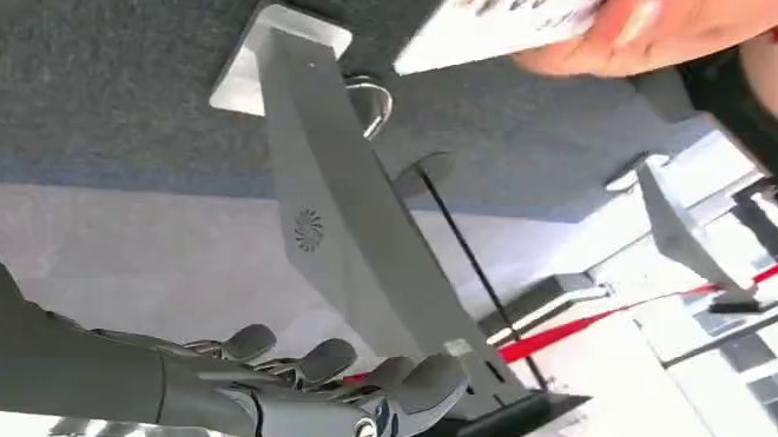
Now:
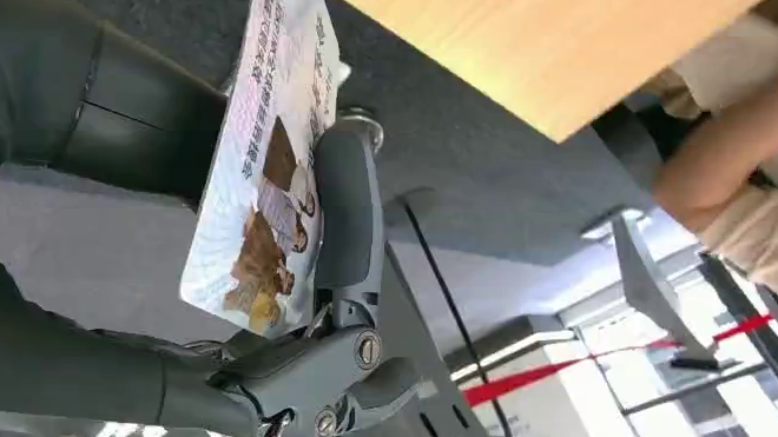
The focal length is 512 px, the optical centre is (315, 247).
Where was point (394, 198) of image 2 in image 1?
[408, 166]
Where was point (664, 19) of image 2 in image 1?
out of view
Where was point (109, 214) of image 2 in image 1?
[127, 208]
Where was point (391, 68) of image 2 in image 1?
[394, 30]
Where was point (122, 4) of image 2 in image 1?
out of view
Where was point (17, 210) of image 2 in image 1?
[37, 212]
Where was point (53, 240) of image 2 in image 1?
[76, 239]
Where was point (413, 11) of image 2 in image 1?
out of view
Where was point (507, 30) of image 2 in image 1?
out of view
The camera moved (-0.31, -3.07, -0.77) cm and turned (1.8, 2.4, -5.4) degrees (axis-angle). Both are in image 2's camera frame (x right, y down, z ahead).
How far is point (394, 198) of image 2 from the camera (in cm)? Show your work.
Match in image 1: (408, 166)
Lens distortion: small
With the camera's turn undone = (408, 166) rotated by (-1.8, -2.4, 5.4) degrees = (392, 191)
Parallax in y = 191 - 198 = -7 px, too small to triangulate
Estimated depth ≈ 219.3 cm
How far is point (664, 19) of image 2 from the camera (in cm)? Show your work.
Match in image 1: out of view, so can't triangulate
Estimated depth ≈ 38.8 cm
